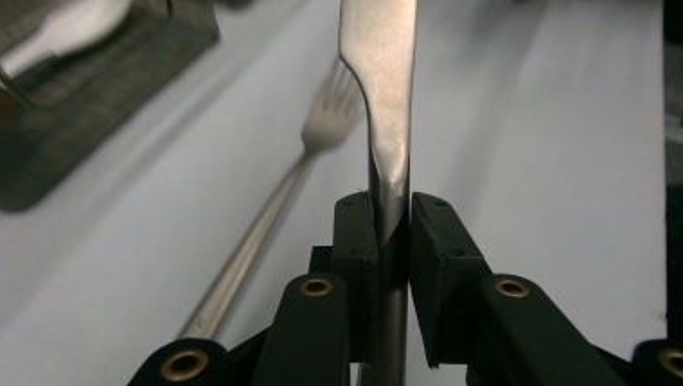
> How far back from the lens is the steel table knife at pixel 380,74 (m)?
Its depth is about 0.097 m.
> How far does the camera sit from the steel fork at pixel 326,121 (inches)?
Approximately 8.2 in.
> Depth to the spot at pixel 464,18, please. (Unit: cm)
It's about 27.0 cm away.
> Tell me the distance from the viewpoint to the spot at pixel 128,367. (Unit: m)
It's roughly 0.140 m from the lens.
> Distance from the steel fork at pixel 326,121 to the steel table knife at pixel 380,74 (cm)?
Roughly 11.4 cm in a straight line.
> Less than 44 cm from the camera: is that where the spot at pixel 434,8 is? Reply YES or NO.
YES.
